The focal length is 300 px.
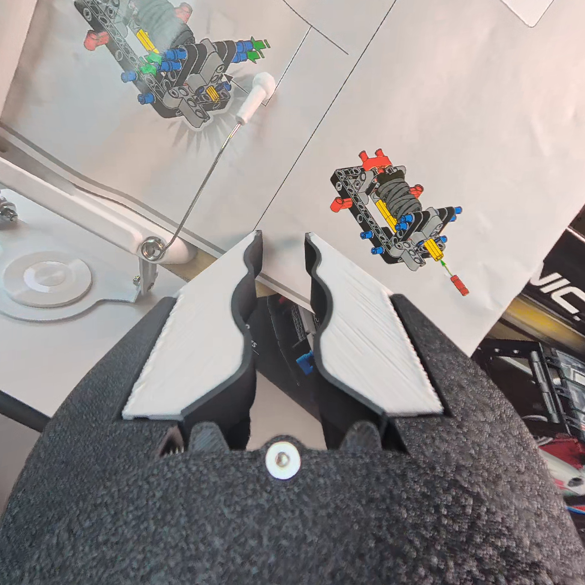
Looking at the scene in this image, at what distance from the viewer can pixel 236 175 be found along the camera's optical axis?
13.1cm

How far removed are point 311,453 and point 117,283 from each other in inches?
11.61

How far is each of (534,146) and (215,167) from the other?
14.9cm

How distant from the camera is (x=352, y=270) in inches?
4.23

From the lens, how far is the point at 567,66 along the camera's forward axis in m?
0.129

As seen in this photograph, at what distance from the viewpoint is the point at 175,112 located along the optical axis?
0.121 metres

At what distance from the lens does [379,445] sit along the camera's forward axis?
0.061m

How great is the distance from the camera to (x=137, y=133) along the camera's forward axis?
0.122 metres

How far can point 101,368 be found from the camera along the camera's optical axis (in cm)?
7.3

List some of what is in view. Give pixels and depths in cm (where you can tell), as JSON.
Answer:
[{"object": "wire page clip", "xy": [257, 92]}, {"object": "black box", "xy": [569, 392], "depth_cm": 20.7}]

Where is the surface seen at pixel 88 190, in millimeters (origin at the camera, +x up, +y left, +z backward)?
(46, 92, -128)

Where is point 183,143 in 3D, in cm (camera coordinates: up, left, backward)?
(6.6, 4.8, -12.5)

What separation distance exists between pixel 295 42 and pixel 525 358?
8.92 inches

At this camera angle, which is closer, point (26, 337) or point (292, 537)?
point (292, 537)

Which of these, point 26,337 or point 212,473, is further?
point 26,337

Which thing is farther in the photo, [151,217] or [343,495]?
[151,217]

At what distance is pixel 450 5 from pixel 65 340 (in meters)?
0.319

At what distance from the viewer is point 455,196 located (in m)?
0.143
